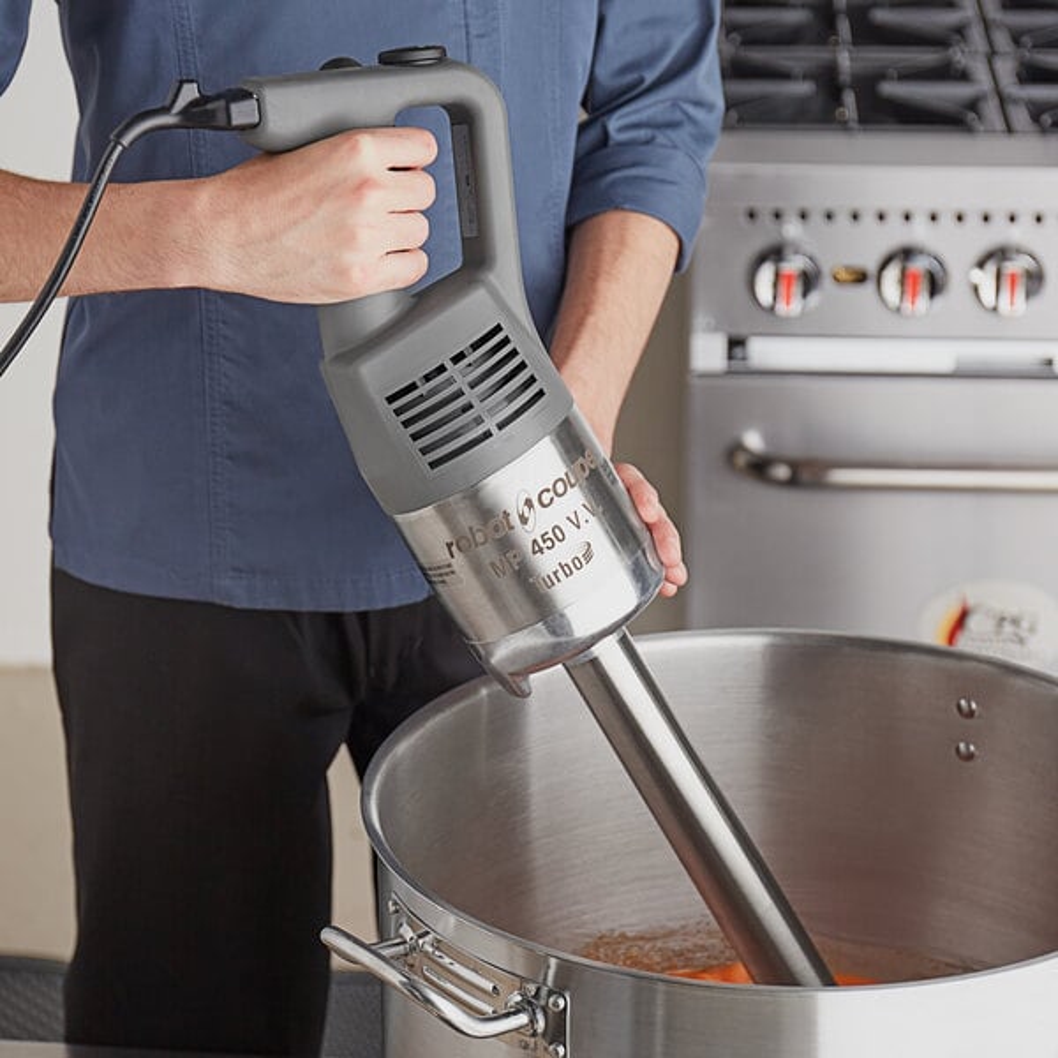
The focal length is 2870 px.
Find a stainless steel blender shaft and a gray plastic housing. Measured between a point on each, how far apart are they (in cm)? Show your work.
Stainless steel blender shaft: pixel (693, 815), depth ≈ 188.7 cm
Gray plastic housing: pixel (445, 334), depth ≈ 175.7 cm
Offset in the image plane ≈ 34.6 cm
Depth offset = 188.7 − 175.7 = 13.0 cm
Distance = √(offset in the image plane² + depth offset²) = √(34.6² + 13.0²) = 37.0 cm
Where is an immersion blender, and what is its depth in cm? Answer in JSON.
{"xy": [517, 476], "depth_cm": 175.5}
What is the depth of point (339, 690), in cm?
243.7
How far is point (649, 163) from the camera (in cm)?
252.5
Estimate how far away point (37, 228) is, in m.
2.069
